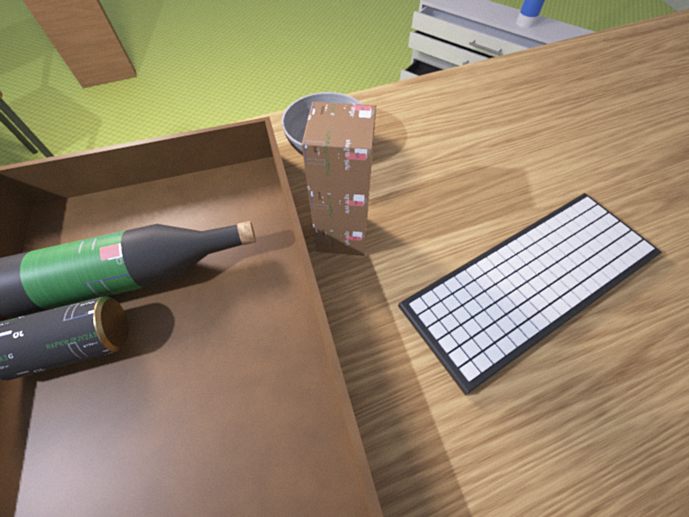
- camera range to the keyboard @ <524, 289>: 45.2 cm
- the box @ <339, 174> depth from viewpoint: 36.9 cm
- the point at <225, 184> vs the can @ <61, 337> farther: The point at <225, 184>
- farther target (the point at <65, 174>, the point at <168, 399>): The point at <65, 174>
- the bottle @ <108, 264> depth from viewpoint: 41.2 cm
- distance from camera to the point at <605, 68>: 74.6 cm
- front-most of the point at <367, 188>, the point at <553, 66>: The point at <367, 188>
